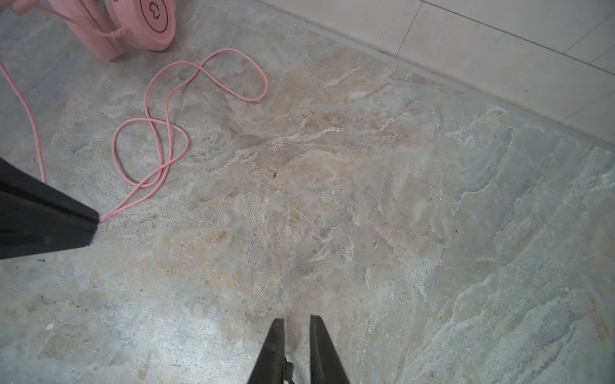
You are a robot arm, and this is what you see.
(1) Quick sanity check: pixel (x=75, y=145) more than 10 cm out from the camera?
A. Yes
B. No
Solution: A.
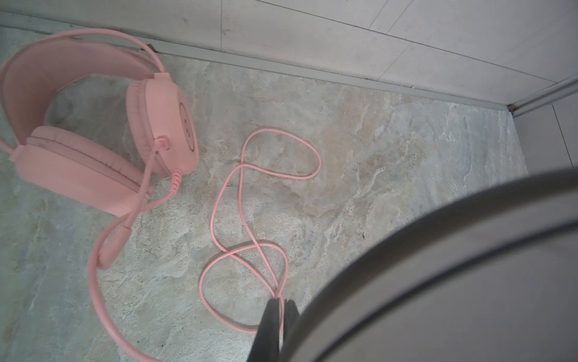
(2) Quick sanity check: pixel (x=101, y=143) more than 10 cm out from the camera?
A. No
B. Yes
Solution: B.
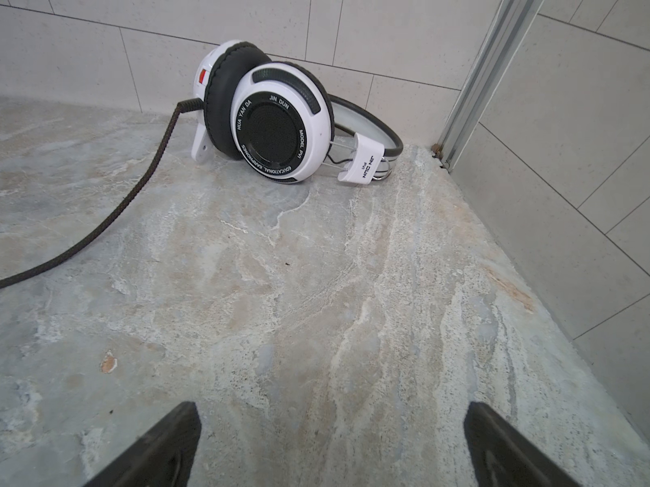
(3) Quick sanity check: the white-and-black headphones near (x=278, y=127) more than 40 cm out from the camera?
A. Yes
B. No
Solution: B.
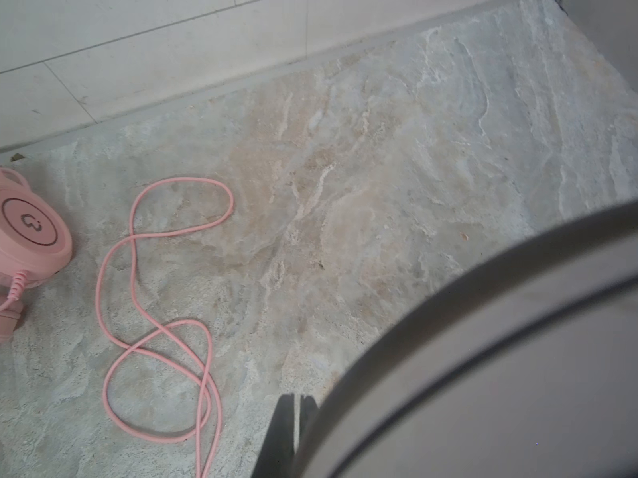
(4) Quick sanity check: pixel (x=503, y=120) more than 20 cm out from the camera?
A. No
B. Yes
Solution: B.
